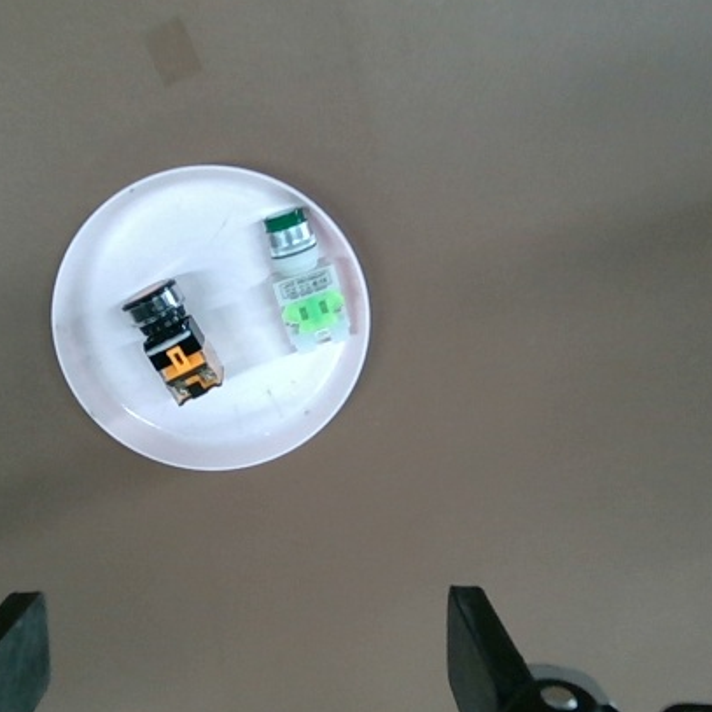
side offset from the fingertips to the white plate at x=186, y=223 = 53 mm to the left
TCP to the white plate at x=186, y=223 along tool axis = 241 mm
fingers-to-white plate at x=186, y=223 vertical offset, gripper frame = 115 mm up
